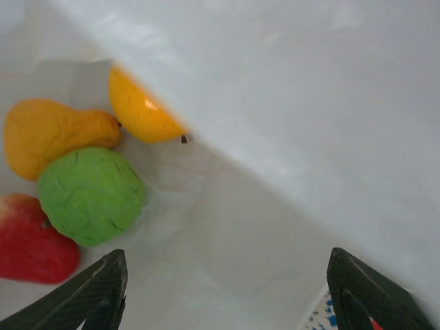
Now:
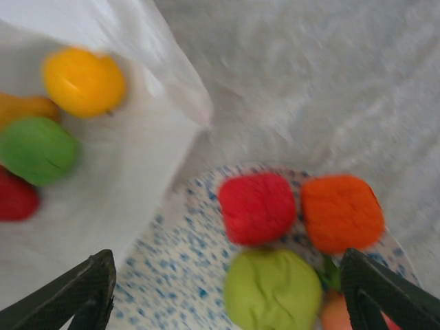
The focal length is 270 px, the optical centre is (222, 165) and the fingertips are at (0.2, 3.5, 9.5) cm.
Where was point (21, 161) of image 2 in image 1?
[72, 221]
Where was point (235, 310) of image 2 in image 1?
out of view
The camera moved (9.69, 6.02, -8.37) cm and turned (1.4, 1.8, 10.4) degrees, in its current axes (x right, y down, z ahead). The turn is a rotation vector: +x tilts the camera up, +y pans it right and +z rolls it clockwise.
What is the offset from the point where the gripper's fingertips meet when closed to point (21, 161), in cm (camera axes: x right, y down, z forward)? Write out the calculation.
Same point in image 1: (72, 221)
Lens distortion: small
Without the rotation = (72, 221) rotated by (-1.4, -1.8, -10.4) degrees = (73, 257)
Disparity in y = 257 − 161 = 96 px
Pixels from centre = 257 − 165 = 92 px
Depth = (focal length × move down − pixels from centre × move ahead) / disparity = (270 × 6.02 − 92 × (-8.37)) / 96 = (1625.4 − (-770.04)) / 96 = 2395.44 / 96 = 25.0 cm
Right of the camera ≈ -18.9 cm
Down from the camera ≈ -0.3 cm
From the fingertips = (right, down, depth) − fingertips = (-18.9, -0.3, 25.0) − (0.2, 3.5, 9.5) = (-19.1, -3.8, 15.5) cm
Is that point where the fingertips would close? no
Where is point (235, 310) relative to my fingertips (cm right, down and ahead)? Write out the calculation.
Same point in image 1: out of view, so can't triangulate
Depth ≈ 17.3 cm
Right of the camera = (x − centre x) × depth / focal length = (235 − 222) × 17.3 / 270 = 0.8 cm
Down from the camera = (y − centre y) × depth / focal length = (310 − 165) × 17.3 / 270 = 9.3 cm
From the fingertips = (right, down, depth) − fingertips = (0.8, 9.3, 17.3) − (0.2, 3.5, 9.5) = (0.6, 5.8, 7.8) cm
Is that point where the fingertips would close? no
